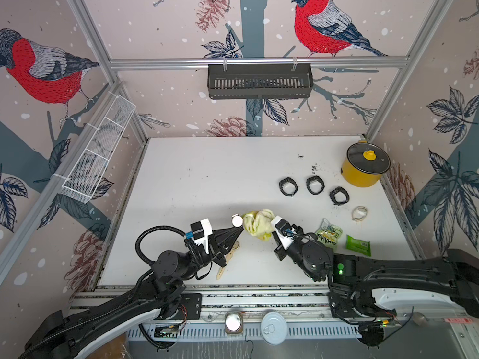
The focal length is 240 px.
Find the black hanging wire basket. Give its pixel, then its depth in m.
(253, 81), 1.079 m
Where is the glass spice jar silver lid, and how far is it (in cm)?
(233, 319), 63.7 cm
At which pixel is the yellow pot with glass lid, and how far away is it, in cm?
(364, 163), 98.3 cm
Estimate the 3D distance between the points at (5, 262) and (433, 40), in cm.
140.3
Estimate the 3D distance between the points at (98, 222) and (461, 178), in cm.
124.2
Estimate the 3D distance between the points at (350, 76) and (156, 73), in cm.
83.7
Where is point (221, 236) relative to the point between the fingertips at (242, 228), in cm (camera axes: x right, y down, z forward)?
-5.5, 1.4, -2.5
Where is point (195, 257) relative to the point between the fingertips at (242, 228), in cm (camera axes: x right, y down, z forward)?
-12.1, 6.5, -3.6
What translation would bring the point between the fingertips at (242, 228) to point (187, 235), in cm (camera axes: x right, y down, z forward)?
-13.1, -0.8, -8.3
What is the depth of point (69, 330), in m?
0.462
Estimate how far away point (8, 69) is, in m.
0.578
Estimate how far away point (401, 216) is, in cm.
99.8
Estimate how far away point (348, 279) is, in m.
0.557
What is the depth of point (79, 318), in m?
0.483
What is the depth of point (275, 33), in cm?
89.9
